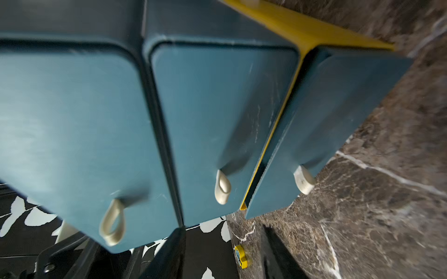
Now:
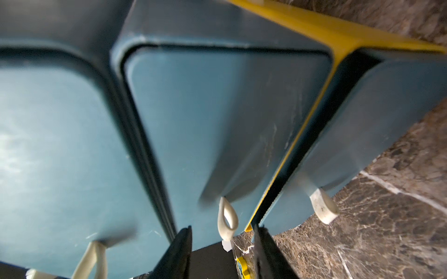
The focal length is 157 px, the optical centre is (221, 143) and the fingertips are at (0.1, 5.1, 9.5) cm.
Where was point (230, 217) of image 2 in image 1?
[225, 185]
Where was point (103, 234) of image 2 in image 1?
[123, 192]
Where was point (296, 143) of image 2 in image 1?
[278, 122]
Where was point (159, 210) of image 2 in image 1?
[167, 176]
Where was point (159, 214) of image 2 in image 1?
[168, 179]
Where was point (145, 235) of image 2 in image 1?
[155, 198]
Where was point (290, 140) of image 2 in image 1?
[272, 119]
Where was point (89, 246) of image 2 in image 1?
[112, 203]
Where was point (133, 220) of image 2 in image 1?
[147, 181]
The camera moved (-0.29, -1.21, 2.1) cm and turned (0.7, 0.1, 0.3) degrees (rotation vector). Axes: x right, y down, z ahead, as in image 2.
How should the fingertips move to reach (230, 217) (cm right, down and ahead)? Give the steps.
In image 1: (225, 185)
Lens distortion: small
Without the rotation = (225, 185) rotated by (-0.7, -0.1, -0.3) degrees = (225, 187)
Shift in y = 187 - 217 = -30 px
Pixels from centre = 187 - 143 = 44 px
Depth = (focal length * move down - pixels from centre * move ahead) / shift = (157 * (-1.21) - 44 * 2.1) / (-30) = (-189.97 - 92.4) / (-30) = -282.37 / (-30) = 9.4 cm
Right of the camera: about 0.5 cm
Down from the camera: about 4.1 cm
From the fingertips = (right, down, depth) - fingertips = (0.5, 4.1, 9.4) - (0.1, 5.1, 9.5) = (0.4, -1.0, -0.1) cm
Between the fingers? yes
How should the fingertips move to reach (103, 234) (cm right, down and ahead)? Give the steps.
In image 1: (123, 192)
Lens distortion: small
Without the rotation = (123, 192) rotated by (-0.7, -0.1, -0.3) degrees = (122, 195)
Shift in y = 195 - 234 = -39 px
Pixels from centre = 195 - 143 = 52 px
Depth = (focal length * move down - pixels from centre * move ahead) / shift = (157 * (-1.21) - 52 * 2.1) / (-39) = (-189.97 - 109.2) / (-39) = -299.17 / (-39) = 7.7 cm
Right of the camera: about -5.8 cm
Down from the camera: about 4.2 cm
From the fingertips = (right, down, depth) - fingertips = (-5.8, 4.2, 7.7) - (0.1, 5.1, 9.5) = (-5.9, -0.9, -1.8) cm
Between the fingers? no
